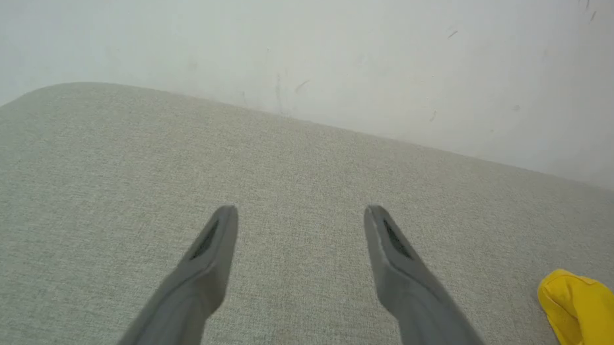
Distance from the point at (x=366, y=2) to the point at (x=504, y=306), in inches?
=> The point at (x=366, y=2) lies at a distance from the point at (x=504, y=306) of about 15.9 inches.
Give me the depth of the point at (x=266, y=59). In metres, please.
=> From where the picture was taken, the point at (x=266, y=59) is about 0.510 metres away.
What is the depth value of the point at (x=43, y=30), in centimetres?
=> The point at (x=43, y=30) lies at roughly 50.8 centimetres from the camera.
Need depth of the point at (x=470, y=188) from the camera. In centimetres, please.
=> The range from the camera to the point at (x=470, y=188) is 32.9 centimetres.
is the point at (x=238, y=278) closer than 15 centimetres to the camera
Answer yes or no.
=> no
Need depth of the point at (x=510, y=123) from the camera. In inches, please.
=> The depth of the point at (x=510, y=123) is 21.1 inches.
